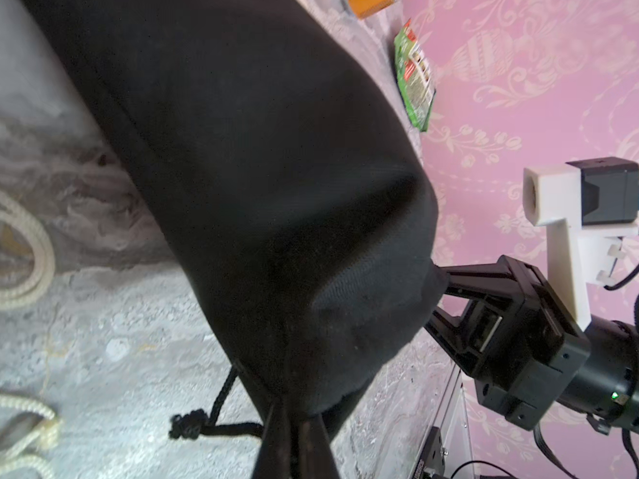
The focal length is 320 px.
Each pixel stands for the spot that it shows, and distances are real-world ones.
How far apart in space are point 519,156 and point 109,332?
2.168 ft

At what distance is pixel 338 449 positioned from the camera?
30.3 cm

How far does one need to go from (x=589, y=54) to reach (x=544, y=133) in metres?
0.12

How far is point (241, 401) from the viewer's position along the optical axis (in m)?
0.21

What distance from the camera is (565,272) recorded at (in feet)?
0.73

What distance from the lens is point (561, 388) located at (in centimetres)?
19.8

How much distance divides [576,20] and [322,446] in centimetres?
69.9

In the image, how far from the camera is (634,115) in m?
0.52

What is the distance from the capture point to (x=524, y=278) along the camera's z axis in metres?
0.24

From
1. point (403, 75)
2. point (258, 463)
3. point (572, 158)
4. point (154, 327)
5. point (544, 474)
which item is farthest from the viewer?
point (544, 474)

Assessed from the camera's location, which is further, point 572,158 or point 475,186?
point 475,186

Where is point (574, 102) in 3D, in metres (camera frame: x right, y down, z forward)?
(0.404, -0.205, 0.548)

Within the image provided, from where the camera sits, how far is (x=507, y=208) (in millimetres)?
623

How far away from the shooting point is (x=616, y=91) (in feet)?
1.71

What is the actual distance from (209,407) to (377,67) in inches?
17.22

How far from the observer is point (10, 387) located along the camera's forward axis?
0.376ft

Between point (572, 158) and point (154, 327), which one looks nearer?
point (154, 327)

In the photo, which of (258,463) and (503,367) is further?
(503,367)

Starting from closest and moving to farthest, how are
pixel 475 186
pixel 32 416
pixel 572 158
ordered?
pixel 32 416
pixel 572 158
pixel 475 186

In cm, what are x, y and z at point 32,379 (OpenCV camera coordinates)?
(-11.3, 5.2, 12.0)

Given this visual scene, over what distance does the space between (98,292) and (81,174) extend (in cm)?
5.1

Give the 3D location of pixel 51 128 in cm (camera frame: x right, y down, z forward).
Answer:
(-11.5, -4.5, 13.0)

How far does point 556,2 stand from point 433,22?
18.4cm
